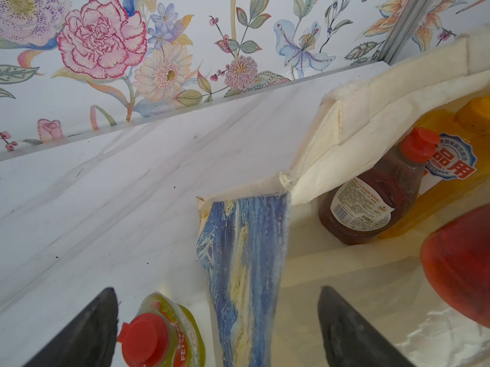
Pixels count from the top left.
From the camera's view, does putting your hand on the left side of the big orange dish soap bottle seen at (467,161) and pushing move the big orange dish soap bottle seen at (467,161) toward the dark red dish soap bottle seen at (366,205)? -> No.
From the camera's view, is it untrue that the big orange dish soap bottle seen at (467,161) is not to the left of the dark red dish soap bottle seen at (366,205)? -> No.
